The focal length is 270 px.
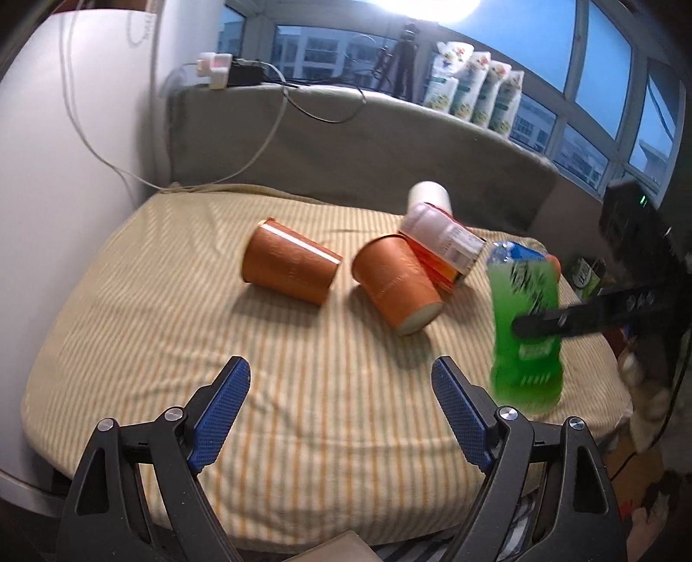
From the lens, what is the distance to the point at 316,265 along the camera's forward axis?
23.9cm

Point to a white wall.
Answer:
(65, 173)

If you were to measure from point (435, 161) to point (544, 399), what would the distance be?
1.436 feet

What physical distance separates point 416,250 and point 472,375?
152mm

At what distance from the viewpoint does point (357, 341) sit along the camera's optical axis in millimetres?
244

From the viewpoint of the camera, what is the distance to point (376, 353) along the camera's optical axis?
23.6 centimetres

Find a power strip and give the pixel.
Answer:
[216,71]

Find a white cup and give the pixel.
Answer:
(430, 197)

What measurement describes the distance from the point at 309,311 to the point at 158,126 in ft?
1.591

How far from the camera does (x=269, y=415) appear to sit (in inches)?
7.01

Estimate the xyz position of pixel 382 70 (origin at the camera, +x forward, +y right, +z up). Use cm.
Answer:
(40.9, 8.6, 44.8)

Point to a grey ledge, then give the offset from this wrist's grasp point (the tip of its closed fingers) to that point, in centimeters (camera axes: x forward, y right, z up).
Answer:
(346,143), offset (28.3, 1.0, 28.5)

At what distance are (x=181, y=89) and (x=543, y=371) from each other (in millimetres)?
639

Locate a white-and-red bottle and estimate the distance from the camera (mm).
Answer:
(441, 236), 281 mm

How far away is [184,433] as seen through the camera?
0.063 m

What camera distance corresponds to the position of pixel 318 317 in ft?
0.844

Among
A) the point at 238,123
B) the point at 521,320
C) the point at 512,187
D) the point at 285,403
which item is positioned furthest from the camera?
the point at 512,187

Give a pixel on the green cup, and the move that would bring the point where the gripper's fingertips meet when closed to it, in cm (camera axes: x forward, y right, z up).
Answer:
(525, 369), offset (2.0, 13.2, -2.3)

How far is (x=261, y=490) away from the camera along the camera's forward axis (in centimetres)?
13.5

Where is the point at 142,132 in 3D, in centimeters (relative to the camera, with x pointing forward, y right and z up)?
(33.8, -38.3, 30.0)

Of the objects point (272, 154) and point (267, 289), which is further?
point (272, 154)

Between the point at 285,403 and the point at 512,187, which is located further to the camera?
the point at 512,187

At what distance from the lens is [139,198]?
39.8 centimetres
